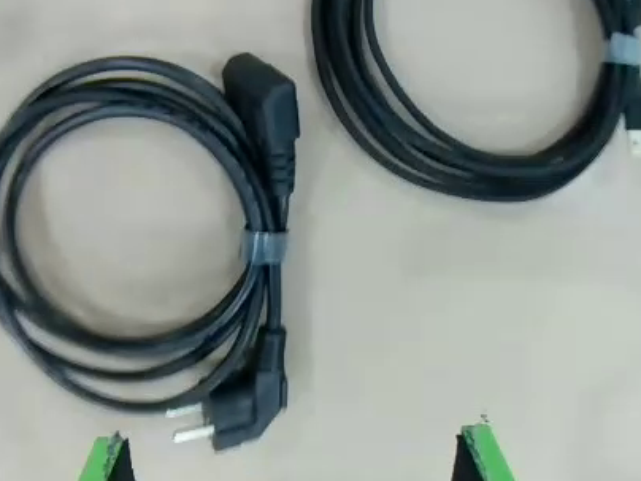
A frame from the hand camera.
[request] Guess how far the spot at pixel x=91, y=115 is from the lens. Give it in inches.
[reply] 9.4 inches
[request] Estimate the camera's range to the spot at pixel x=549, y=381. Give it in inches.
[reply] 11.2 inches
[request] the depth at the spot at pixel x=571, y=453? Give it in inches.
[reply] 11.6 inches
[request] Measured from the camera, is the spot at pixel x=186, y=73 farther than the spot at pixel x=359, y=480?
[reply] nope
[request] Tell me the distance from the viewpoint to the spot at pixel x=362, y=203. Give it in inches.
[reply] 10.3 inches
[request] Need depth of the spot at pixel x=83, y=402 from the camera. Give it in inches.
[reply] 10.9 inches
